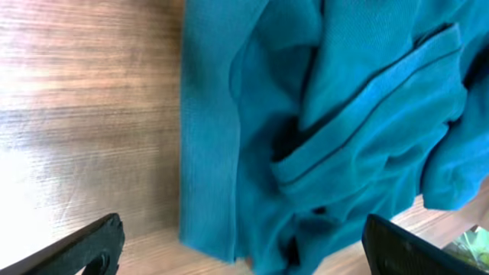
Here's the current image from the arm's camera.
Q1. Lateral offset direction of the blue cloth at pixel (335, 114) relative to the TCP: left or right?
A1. right

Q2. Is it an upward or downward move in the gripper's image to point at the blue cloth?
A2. up

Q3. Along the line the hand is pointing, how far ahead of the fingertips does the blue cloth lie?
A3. approximately 7.4cm

